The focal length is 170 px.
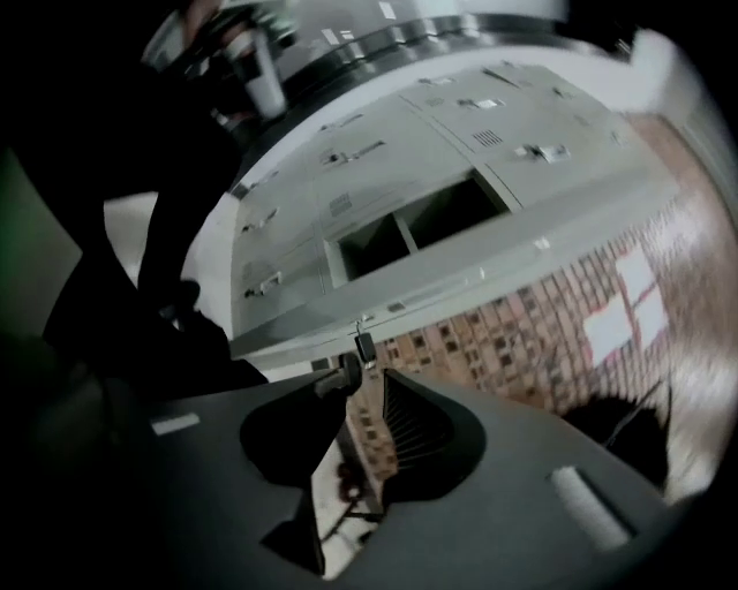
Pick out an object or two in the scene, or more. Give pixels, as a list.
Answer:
- brick wall [554, 335]

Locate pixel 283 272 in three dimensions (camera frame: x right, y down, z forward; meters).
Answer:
(-0.259, -0.060, 0.489)

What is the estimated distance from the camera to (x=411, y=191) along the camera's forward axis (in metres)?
0.371

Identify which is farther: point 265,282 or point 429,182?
point 265,282

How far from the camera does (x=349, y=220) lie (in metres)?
0.425

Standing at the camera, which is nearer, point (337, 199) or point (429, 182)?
point (429, 182)

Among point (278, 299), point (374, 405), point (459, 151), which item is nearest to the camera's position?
point (459, 151)

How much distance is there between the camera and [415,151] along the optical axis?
0.387m

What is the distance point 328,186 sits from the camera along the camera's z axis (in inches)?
19.19

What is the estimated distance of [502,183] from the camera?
0.288 m

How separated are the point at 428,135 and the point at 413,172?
0.158 m

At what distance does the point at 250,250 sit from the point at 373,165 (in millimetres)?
536

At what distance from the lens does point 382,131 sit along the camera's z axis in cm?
45.2

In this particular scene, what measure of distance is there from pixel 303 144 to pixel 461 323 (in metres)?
1.208

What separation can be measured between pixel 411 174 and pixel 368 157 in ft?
0.561

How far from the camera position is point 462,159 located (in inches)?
13.04

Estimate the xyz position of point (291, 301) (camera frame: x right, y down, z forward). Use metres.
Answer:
(-0.216, 0.024, 0.455)

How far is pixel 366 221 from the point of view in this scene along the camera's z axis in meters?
0.416
